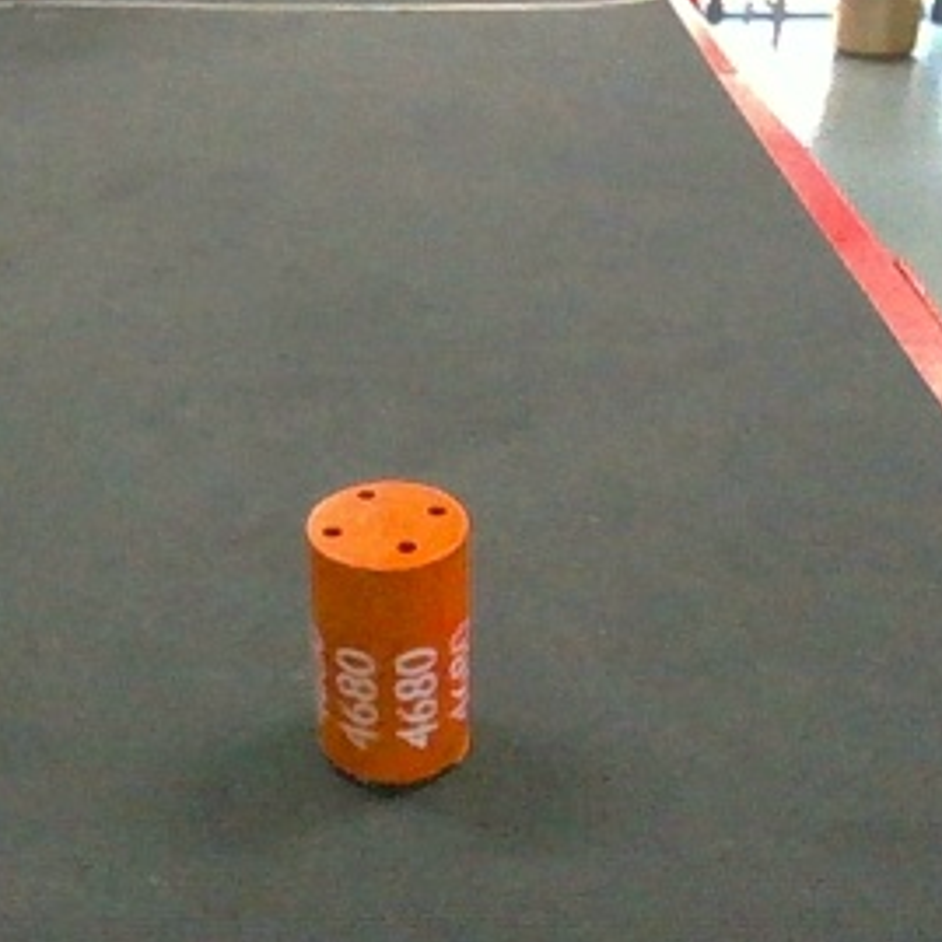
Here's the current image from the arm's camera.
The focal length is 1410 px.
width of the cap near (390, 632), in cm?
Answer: 4
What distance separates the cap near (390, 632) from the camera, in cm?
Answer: 38
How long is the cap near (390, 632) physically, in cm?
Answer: 9
